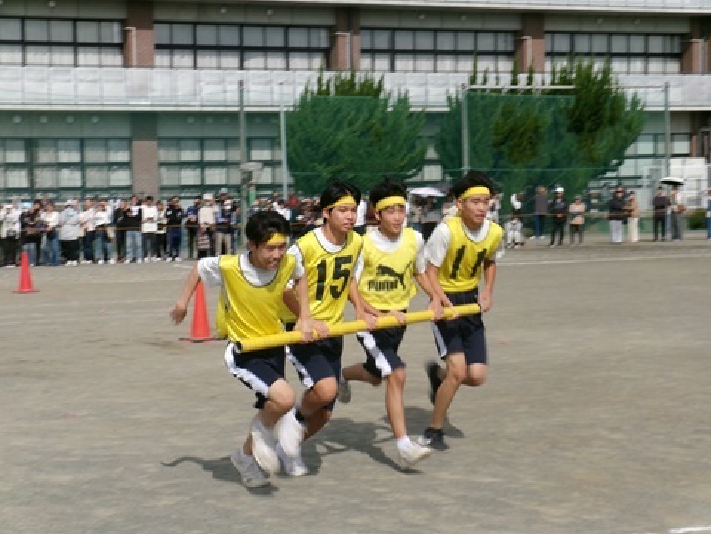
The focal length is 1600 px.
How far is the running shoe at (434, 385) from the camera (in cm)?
980.0
